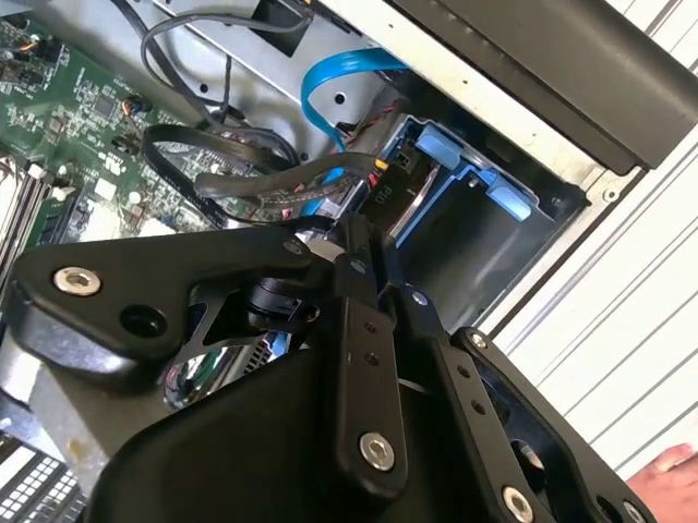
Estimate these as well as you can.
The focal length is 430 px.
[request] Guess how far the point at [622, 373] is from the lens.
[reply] 34.9 cm.
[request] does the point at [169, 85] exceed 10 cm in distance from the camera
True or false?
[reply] True.
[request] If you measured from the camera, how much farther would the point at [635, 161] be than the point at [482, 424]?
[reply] 5.9 cm.
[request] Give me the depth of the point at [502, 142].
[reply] 14.7 cm.
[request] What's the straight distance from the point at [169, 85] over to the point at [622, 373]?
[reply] 40.8 cm.
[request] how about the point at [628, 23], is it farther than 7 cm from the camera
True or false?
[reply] True.
